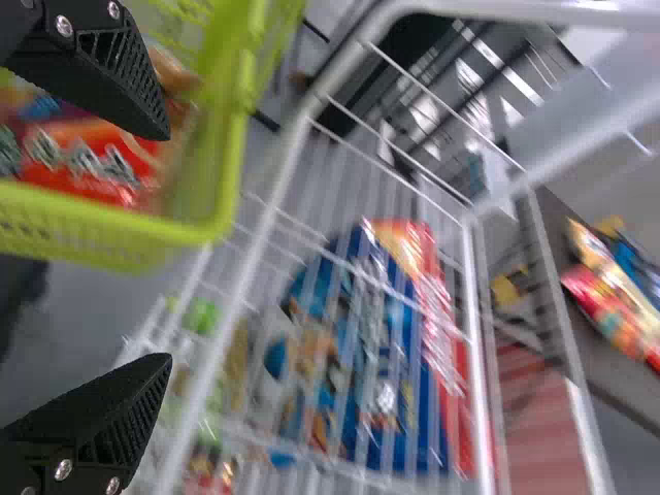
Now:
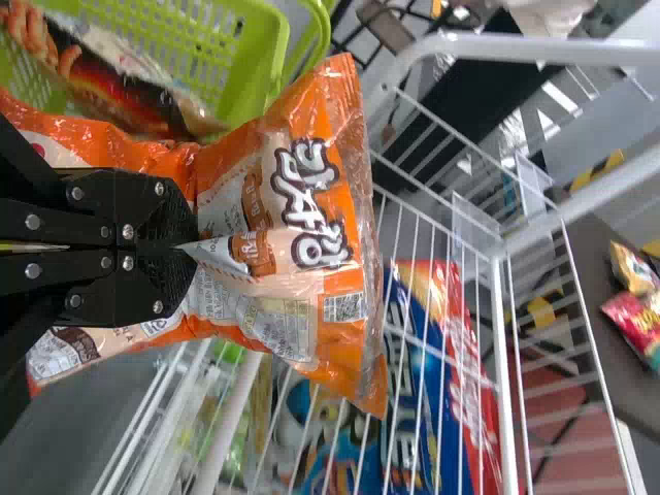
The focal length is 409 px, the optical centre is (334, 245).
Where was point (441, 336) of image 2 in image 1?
[415, 290]
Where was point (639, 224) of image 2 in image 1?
[594, 205]
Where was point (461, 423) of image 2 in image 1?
[434, 369]
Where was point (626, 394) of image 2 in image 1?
[580, 358]
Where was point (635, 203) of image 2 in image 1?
[591, 185]
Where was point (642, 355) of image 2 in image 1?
[596, 324]
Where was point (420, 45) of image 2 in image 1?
[397, 0]
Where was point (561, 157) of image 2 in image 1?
[526, 140]
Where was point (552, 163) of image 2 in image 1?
[517, 146]
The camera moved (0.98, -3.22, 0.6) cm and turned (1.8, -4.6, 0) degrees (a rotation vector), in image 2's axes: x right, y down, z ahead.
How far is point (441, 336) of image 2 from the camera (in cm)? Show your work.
Same point in image 1: (415, 290)
Lens distortion: small
Without the rotation = (415, 290) rotated by (-1.8, 4.6, 0) degrees = (450, 304)
Disparity in y = 304 − 336 = -32 px
Pixels from centre = 304 − 245 = 59 px
Depth = (focal length × move down − pixels from centre × move ahead) / disparity = (409 × (-3.22) − 59 × 0.6) / (-32) = (-1316.98 − 35.4) / (-32) = -1352.38 / (-32) = 42.3 cm
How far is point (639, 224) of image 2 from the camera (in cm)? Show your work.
Same point in image 1: (594, 205)
Lens distortion: small
Without the rotation = (594, 205) rotated by (-1.8, 4.6, 0) degrees = (642, 216)
Disparity in y = 216 − 224 = -8 px, too small to triangulate
Estimated depth ≈ 158.7 cm
